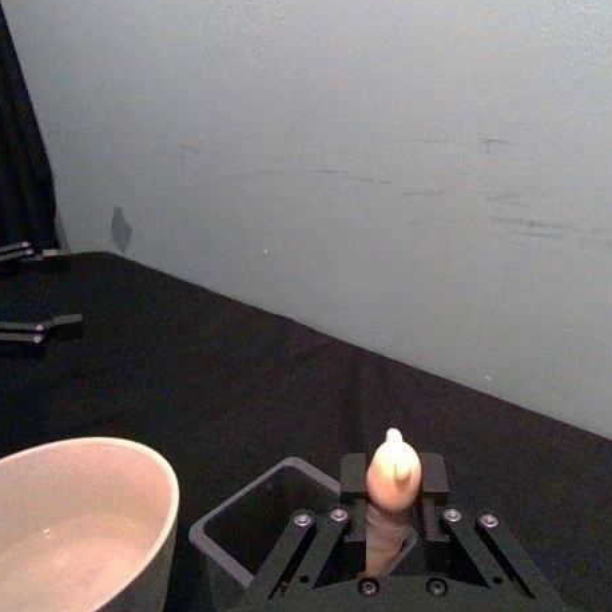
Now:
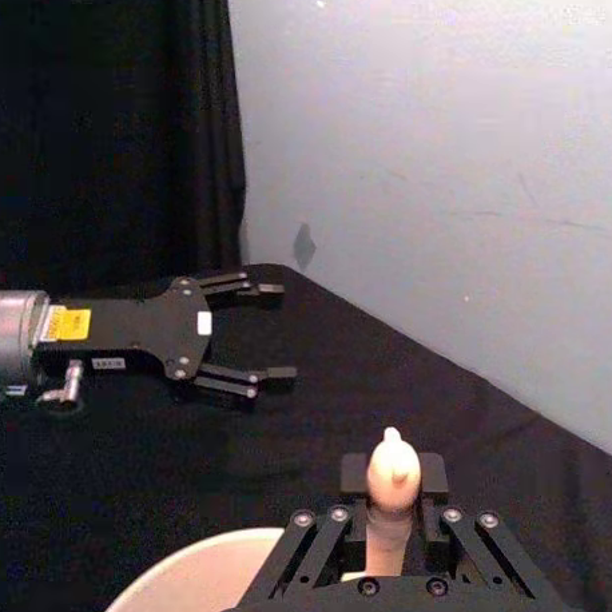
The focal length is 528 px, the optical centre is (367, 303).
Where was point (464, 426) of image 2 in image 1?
[268, 357]
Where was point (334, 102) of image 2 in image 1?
[123, 83]
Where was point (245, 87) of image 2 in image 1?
[33, 73]
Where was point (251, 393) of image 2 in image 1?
[38, 339]
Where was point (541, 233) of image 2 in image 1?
[311, 182]
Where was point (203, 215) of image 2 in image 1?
[8, 210]
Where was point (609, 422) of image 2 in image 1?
[385, 333]
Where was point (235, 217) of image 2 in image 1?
[46, 209]
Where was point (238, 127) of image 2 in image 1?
[33, 116]
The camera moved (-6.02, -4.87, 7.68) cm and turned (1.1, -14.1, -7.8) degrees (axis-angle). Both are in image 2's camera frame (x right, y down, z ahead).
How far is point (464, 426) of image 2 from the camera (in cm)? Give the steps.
Same point in image 1: (268, 357)
Lens distortion: small
Corrected for the turn = (268, 357) rotated by (-1.1, 14.1, 7.8) degrees = (392, 361)
Parallax in x = 392 - 464 = -72 px
Pixels from centre = 392 - 367 = 25 px
Depth = (focal length × move right - pixels from centre × move ahead) / parallax = (528 × (-6.02) - 25 × 7.68) / (-72) = (-3178.56 - 192) / (-72) = -3370.56 / (-72) = 46.8 cm
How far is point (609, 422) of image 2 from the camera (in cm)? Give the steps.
Same point in image 1: (385, 333)
Lens distortion: small
Corrected for the turn = (385, 333) rotated by (-1.1, 14.1, 7.8) degrees = (513, 356)
Parallax in x = 513 - 609 = -96 px
Pixels from centre = 513 - 367 = 146 px
Depth = (focal length × move right - pixels from centre × move ahead) / parallax = (528 × (-6.02) - 146 × 7.68) / (-96) = (-3178.56 - 1121.28) / (-96) = -4299.84 / (-96) = 44.8 cm
